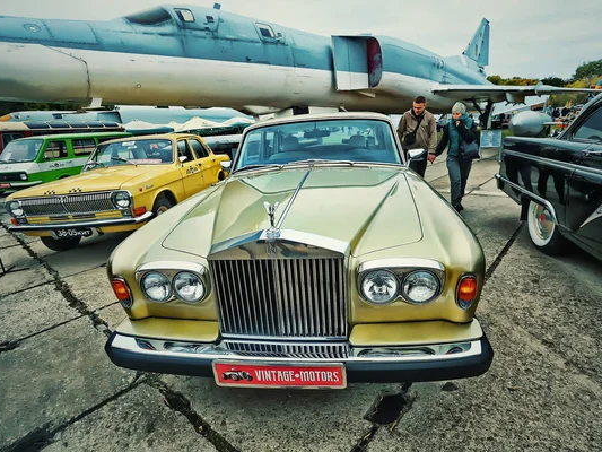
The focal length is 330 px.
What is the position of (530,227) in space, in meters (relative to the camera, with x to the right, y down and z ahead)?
(2.77, 0.02, 3.94)

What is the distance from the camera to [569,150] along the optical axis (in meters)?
2.89

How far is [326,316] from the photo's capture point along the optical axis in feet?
4.97

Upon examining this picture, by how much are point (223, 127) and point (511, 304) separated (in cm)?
2022

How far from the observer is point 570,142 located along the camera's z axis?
3.03 metres

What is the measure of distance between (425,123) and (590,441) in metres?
4.35

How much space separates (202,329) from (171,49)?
7699 millimetres

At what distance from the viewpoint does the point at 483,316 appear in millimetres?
2523

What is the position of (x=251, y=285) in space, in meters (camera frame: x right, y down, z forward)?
(-0.23, 0.27, 1.52)

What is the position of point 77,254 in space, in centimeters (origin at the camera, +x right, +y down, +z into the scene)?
(-316, 41, 477)

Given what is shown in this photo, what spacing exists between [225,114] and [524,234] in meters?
23.0

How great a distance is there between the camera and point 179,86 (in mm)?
7727

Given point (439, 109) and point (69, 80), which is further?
point (439, 109)

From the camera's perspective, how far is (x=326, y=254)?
4.57 feet

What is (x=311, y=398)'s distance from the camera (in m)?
1.86

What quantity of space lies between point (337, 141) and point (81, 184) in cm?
328

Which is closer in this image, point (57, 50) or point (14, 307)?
point (14, 307)

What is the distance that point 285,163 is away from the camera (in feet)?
9.27

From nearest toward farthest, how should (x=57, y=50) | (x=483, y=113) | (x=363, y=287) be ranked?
(x=363, y=287)
(x=57, y=50)
(x=483, y=113)

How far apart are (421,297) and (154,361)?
1253mm

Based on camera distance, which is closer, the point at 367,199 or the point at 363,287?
the point at 363,287

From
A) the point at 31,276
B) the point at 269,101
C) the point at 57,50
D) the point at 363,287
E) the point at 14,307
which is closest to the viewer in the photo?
the point at 363,287

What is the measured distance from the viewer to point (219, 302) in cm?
157
